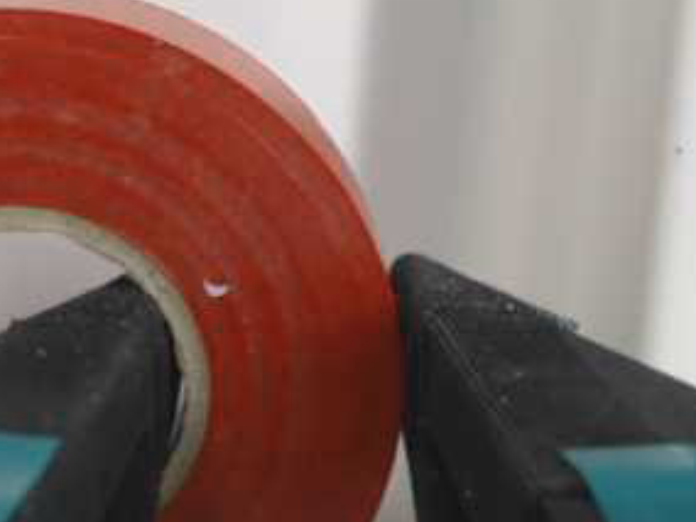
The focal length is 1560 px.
depth reading for the spot at (638, 243): 6 inches.
the spot at (660, 513)–the spot at (631, 13) distance: 3 inches.
the spot at (535, 126) depth (from camera): 7 inches.
greater camera distance (the spot at (631, 13), the spot at (672, 412)): The spot at (631, 13).
the spot at (64, 287) vs the spot at (469, 378) depth delta: 2 inches.
measured depth of the spot at (660, 513): 4 inches.
